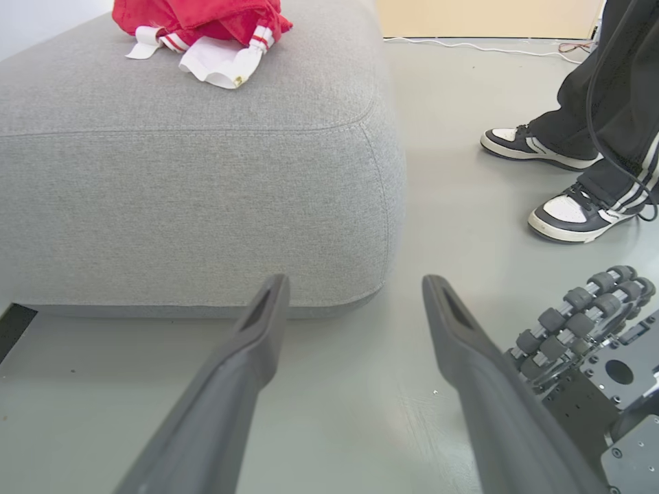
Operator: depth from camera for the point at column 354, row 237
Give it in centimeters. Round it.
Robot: 33 cm.
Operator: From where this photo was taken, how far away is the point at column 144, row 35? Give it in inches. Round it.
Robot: 13 in, roughly.
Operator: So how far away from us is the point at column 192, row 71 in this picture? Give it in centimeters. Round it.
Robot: Depth: 30 cm.
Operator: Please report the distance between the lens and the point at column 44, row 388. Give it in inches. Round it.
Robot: Approximately 18 in.
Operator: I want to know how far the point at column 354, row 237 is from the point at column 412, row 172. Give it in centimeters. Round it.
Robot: Looks like 51 cm.
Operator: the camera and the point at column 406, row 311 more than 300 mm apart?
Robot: Yes.
